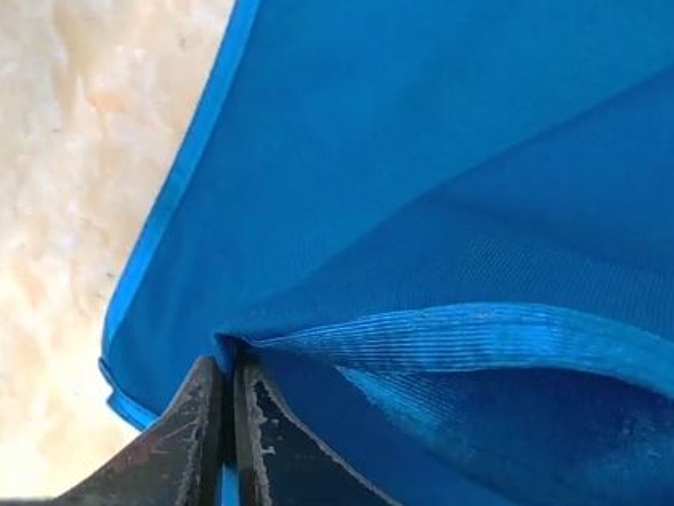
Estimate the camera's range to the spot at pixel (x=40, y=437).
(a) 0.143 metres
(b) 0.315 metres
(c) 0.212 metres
(b)
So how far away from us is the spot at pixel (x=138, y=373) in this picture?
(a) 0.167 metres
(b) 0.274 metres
(b)
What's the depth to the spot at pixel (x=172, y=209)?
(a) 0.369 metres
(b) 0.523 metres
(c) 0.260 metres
(c)
